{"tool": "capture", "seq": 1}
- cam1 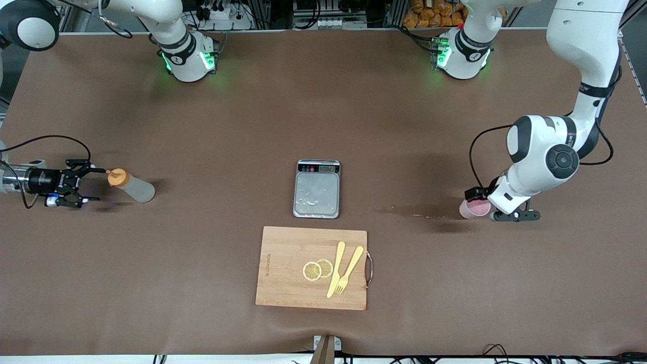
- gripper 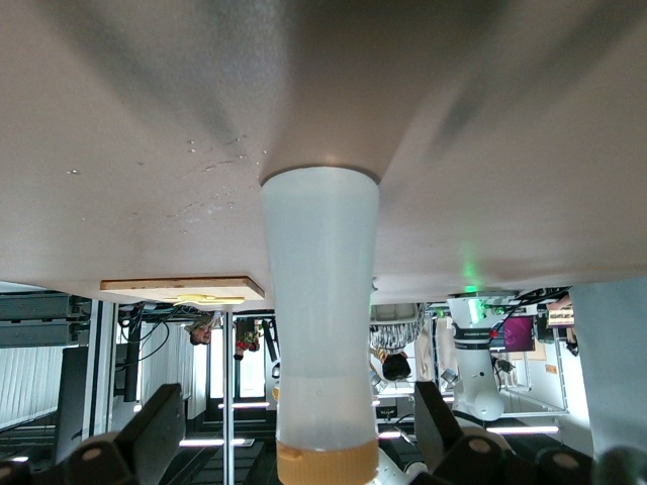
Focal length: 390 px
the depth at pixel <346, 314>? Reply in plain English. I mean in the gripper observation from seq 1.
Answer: 0.202 m.
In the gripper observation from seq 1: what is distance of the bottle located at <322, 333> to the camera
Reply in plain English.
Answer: It's about 0.196 m away.
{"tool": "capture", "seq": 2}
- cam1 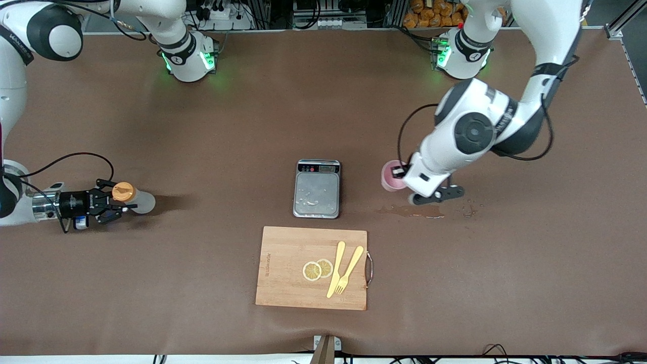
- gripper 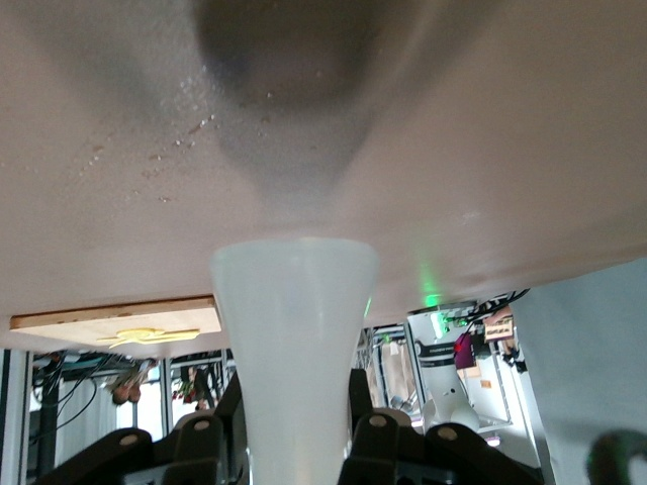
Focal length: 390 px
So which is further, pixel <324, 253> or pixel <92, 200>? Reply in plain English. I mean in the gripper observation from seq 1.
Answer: Pixel <92, 200> is deeper.
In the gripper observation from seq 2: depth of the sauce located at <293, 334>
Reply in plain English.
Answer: Looks like 0.125 m.
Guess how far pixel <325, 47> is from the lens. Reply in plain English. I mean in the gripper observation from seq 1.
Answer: Close to 0.117 m.
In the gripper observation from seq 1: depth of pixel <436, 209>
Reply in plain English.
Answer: It's roughly 0.294 m from the lens.
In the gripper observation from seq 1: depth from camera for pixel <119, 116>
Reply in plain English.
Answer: It's about 0.150 m away.
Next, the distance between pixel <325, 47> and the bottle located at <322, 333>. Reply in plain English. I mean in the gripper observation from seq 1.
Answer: Straight line: 0.131 m.
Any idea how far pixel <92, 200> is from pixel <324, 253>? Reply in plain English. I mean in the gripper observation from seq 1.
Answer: The distance is about 0.156 m.
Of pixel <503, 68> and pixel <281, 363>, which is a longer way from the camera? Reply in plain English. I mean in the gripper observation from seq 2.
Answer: Pixel <503, 68>, it's more distant.
